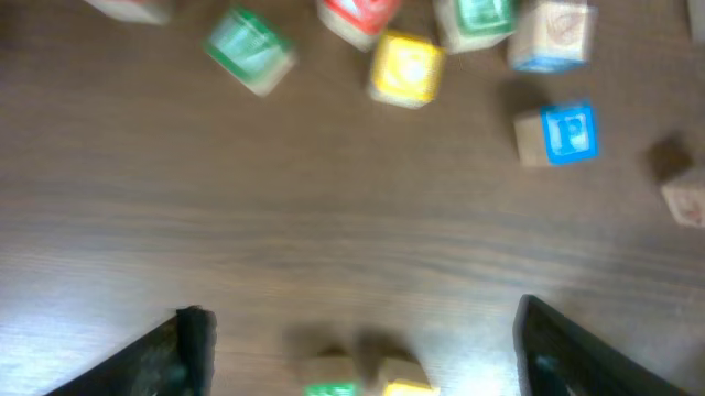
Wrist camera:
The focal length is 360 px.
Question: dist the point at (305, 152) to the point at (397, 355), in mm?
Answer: 157

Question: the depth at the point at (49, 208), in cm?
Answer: 23.1

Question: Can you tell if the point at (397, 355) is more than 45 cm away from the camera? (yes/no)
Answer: no

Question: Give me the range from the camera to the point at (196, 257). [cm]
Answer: 23.9

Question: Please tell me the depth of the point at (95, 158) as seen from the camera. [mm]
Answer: 230

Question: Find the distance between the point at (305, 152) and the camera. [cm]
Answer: 23.8

